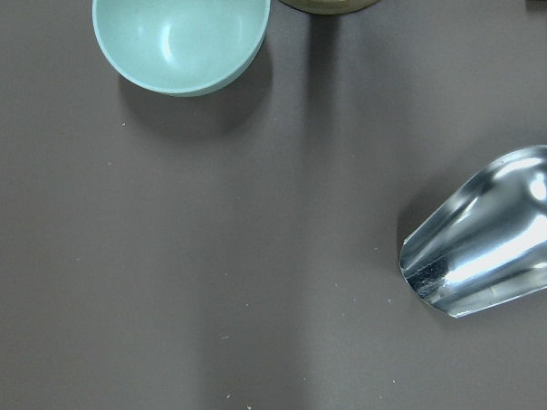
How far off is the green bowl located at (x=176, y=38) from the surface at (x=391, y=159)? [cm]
Somewhere around 20.9 cm.
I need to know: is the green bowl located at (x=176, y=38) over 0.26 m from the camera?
yes
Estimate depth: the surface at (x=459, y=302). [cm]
It's about 30.9 cm away.
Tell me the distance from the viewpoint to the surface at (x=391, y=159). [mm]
I'd estimate 340 mm.
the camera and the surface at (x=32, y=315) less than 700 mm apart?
yes
